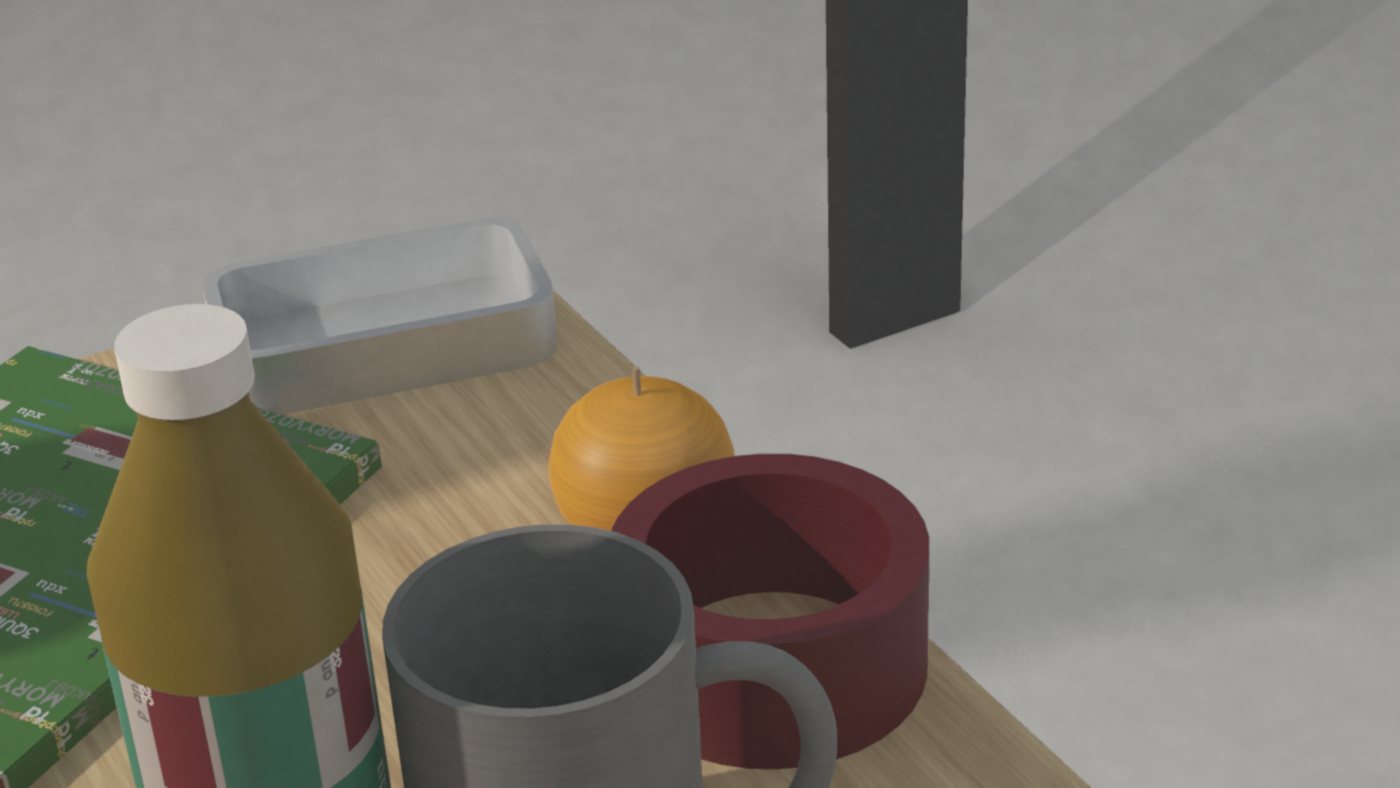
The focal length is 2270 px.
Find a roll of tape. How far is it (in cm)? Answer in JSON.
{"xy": [802, 552], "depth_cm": 74.6}
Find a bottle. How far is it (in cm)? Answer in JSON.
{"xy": [228, 581], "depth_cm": 52.6}
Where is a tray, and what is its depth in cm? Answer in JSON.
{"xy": [389, 297], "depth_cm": 93.0}
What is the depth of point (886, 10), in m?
2.238
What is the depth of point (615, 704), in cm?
55.5
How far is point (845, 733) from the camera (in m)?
0.682
